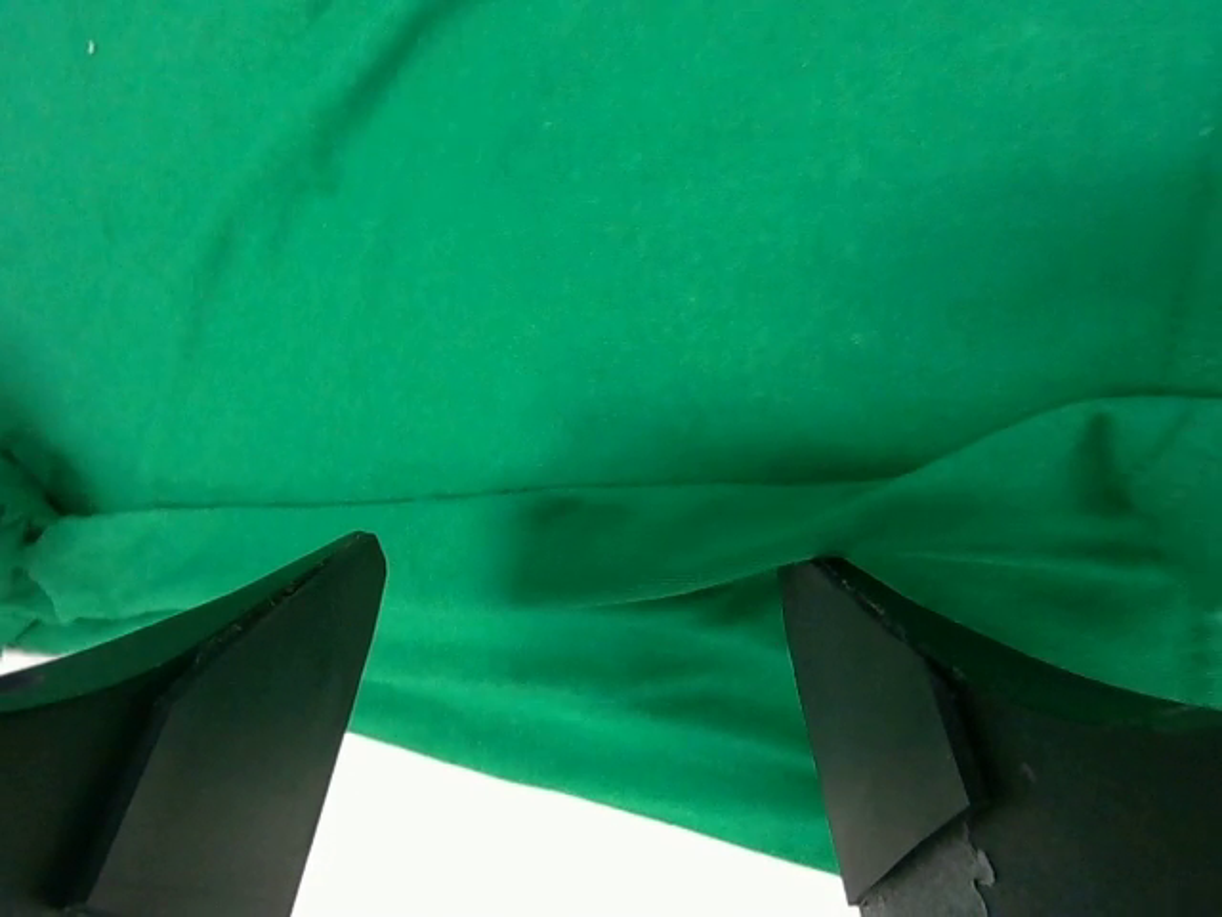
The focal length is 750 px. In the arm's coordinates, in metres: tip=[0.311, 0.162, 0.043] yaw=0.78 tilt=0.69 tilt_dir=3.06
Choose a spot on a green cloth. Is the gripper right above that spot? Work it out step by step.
Green cloth: at (625, 306)
Spot straight below the gripper: (643, 501)
Offset right in the picture ~ -0.006 m
Offset up in the picture ~ 0.044 m
Picture right, in the arm's axes = (cos(yaw), sin(yaw)) = (cos(0.78), sin(0.78)) = (0.711, 0.703)
Picture up, in the arm's axes = (-sin(yaw), cos(yaw)) = (-0.703, 0.711)
Move = offset right * picture right + offset up * picture up = -0.006 * (0.711, 0.703) + 0.044 * (-0.703, 0.711) = (-0.035, 0.027) m
New position = tip + move = (0.311, 0.162) + (-0.035, 0.027) = (0.276, 0.189) m
Length of the move = sqrt((-0.035)**2 + 0.027**2) = 0.044 m
Lined up (within 0.02 m)? 0.044 >= 0.02, so no
